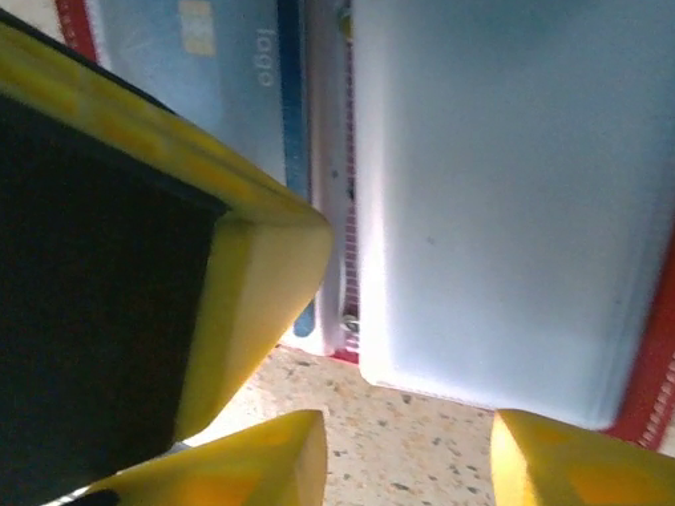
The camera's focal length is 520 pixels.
If the gripper moves left in the camera's view, relative to the blue VIP credit card at [199, 25] is it heading away from it or toward it?

toward it

Pulling the blue VIP credit card at [199, 25] toward the side edge of the photo it's farthest from: left or right?

right

